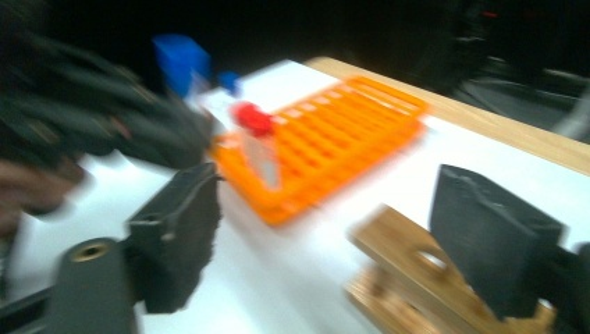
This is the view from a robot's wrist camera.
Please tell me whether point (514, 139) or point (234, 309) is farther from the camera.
point (514, 139)
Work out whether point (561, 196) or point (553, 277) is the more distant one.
point (561, 196)
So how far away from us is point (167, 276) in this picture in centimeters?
6
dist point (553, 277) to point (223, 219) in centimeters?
28
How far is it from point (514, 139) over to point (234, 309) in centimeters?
40
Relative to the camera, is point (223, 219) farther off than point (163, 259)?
Yep.
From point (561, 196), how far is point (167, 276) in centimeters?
37
